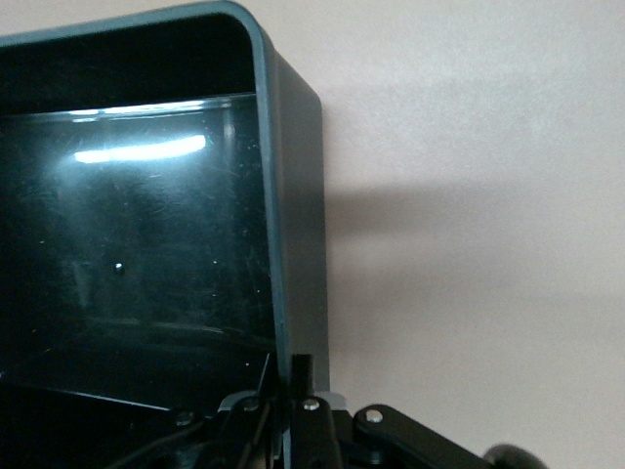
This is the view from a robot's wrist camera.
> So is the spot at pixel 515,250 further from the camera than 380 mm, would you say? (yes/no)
No
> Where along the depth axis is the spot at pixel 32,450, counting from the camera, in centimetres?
Approximately 25.4 cm
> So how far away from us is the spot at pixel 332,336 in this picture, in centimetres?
Approximately 26.9 cm
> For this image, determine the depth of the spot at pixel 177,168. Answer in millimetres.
Approximately 254 mm
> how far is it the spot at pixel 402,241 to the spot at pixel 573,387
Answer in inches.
Approximately 5.8 in
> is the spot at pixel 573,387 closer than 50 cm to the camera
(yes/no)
Yes
